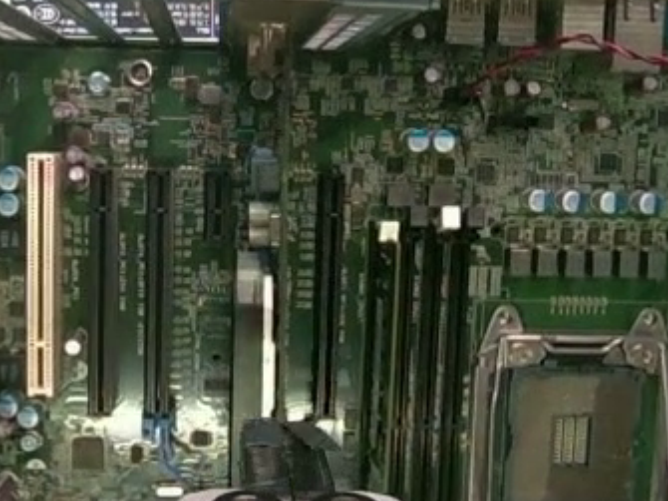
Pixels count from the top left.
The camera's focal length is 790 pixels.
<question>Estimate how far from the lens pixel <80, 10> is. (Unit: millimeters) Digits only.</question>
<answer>196</answer>
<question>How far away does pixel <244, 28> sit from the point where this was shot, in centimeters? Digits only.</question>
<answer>21.7</answer>
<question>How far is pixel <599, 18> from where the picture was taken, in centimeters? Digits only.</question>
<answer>26.4</answer>
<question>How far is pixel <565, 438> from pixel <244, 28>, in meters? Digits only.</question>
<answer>0.199</answer>
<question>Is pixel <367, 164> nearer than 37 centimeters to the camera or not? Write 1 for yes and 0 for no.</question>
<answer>1</answer>
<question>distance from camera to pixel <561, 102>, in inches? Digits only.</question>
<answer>11.6</answer>
